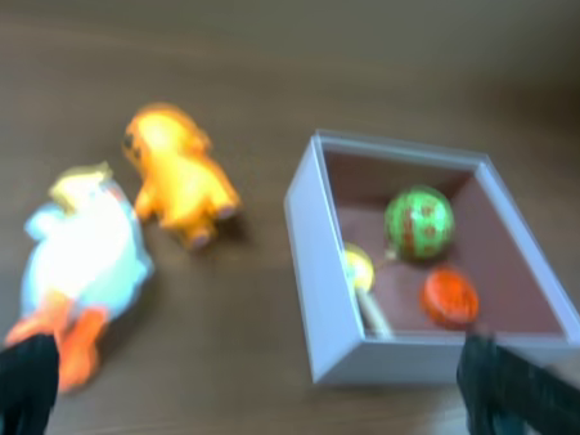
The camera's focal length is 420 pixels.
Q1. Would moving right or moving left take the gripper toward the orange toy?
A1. Left

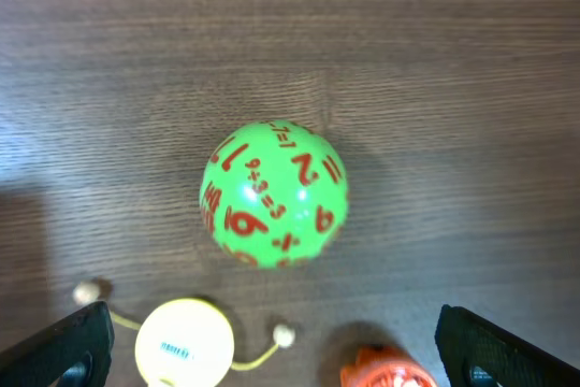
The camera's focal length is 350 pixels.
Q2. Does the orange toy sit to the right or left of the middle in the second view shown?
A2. Right

